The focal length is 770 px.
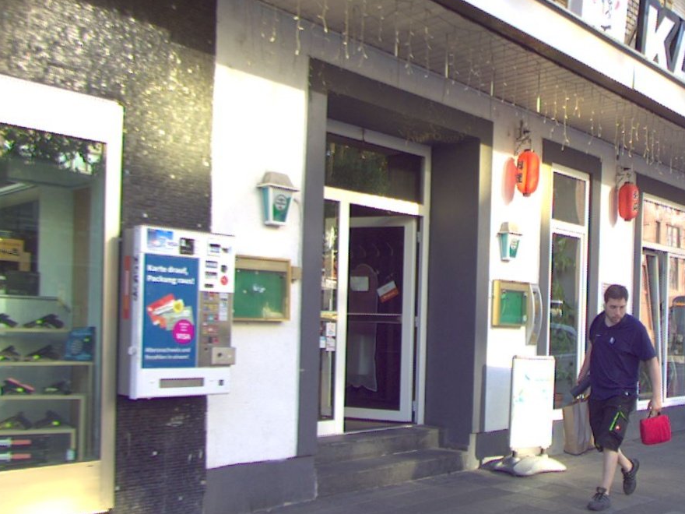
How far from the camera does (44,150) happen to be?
6.24 metres

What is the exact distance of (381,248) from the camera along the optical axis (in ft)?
35.0

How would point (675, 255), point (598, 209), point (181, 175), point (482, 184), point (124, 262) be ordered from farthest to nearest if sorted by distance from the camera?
point (675, 255)
point (598, 209)
point (482, 184)
point (181, 175)
point (124, 262)

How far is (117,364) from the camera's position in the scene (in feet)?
16.4

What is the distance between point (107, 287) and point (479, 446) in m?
4.06

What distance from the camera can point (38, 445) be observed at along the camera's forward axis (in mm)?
5492

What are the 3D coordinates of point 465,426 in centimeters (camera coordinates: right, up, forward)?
(123, -161, 749)

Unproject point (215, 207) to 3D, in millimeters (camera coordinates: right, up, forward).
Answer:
(-886, 327, 5673)

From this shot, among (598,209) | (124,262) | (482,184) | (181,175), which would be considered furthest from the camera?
(598,209)

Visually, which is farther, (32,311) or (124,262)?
(32,311)

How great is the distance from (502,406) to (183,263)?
4065 mm

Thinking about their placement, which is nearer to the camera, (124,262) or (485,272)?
(124,262)

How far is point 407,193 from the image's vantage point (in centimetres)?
836

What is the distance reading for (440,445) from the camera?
7425mm

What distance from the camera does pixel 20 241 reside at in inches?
221

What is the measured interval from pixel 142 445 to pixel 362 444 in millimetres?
2377

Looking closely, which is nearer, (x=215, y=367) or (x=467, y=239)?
(x=215, y=367)

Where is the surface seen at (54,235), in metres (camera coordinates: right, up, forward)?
(-2.01, 0.13, 5.75)

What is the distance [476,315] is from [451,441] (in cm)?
126

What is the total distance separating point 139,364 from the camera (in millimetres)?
4846

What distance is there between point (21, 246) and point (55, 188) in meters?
0.79

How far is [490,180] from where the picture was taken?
770 cm

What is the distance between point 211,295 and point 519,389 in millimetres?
3592
